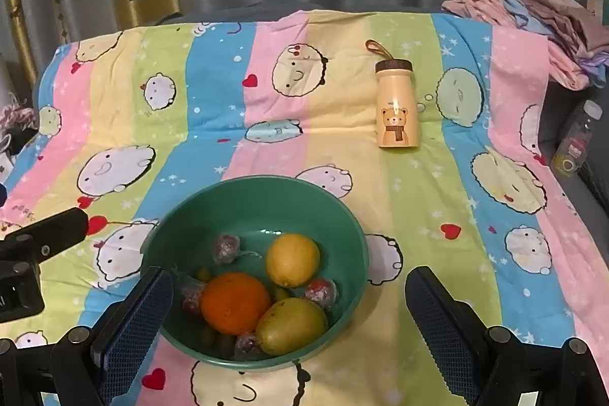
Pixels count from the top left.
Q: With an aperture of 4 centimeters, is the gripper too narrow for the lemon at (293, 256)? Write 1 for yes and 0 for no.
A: 1
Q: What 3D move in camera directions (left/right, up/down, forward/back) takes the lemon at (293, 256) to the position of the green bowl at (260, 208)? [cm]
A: left by 3.7 centimeters; up by 4.2 centimeters; forward by 5.7 centimeters
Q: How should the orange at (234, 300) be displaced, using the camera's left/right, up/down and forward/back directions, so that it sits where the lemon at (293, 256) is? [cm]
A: right by 5.1 centimeters; up by 3.0 centimeters; forward by 4.3 centimeters
